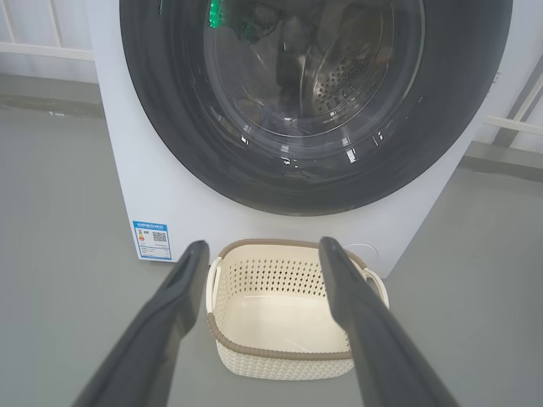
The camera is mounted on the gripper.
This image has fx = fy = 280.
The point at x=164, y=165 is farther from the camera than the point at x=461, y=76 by 11.2 cm.
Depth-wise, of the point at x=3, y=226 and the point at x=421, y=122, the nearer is the point at x=421, y=122.
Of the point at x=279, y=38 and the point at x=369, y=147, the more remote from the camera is the point at x=369, y=147.
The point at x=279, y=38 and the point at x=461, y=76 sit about 23.4 cm from each other.
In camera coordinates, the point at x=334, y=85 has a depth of 38.8 cm.
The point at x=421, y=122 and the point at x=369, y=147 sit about 7.6 cm from each other.
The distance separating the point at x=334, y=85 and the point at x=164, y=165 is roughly 29.0 cm.
